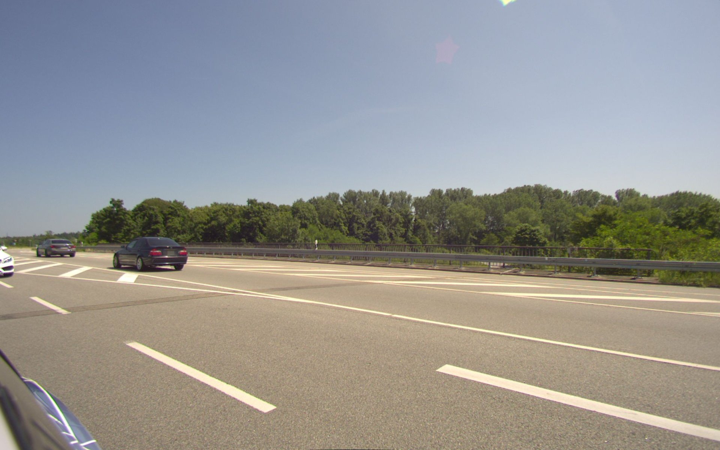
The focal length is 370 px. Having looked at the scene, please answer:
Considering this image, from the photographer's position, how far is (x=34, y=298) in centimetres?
898

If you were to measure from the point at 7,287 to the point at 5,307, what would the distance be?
4638mm

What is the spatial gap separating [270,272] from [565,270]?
41.2ft

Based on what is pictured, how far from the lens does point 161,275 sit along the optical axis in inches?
565

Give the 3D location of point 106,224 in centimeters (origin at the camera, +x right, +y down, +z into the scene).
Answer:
(-4183, 19, 6318)

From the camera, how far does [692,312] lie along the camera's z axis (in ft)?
22.6

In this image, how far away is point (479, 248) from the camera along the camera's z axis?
58.8 feet

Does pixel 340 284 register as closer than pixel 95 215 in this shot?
Yes

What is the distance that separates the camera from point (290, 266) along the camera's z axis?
68.3 feet

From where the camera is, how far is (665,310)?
23.2 ft

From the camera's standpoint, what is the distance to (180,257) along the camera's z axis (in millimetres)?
14276

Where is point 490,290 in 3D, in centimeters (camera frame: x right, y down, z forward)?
(376, 178, 1033)

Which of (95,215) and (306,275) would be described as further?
(95,215)

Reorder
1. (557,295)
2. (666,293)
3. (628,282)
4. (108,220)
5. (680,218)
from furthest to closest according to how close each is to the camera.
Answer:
(108,220) > (680,218) > (628,282) > (666,293) > (557,295)

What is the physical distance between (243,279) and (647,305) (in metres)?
11.1

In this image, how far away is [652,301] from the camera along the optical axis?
329 inches

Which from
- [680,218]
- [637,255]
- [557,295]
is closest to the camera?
[557,295]

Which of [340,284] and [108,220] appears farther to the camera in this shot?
[108,220]

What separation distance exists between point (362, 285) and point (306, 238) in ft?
169

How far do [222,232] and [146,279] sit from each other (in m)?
67.0

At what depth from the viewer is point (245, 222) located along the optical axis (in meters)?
63.4

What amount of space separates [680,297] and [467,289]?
195 inches

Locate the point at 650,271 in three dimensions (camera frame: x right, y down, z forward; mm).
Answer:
(10952, 1708, 13858)
